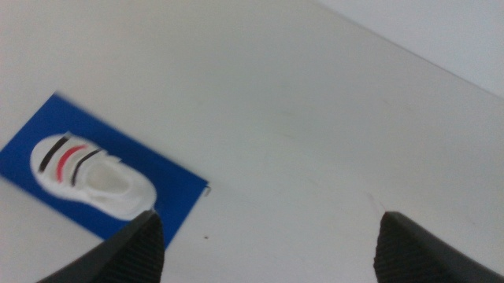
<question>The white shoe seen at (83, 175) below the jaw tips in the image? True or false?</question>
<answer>False.</answer>
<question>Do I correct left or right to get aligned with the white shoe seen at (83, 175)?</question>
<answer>Left.</answer>
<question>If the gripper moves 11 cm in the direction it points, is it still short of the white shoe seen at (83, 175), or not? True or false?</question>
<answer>True.</answer>
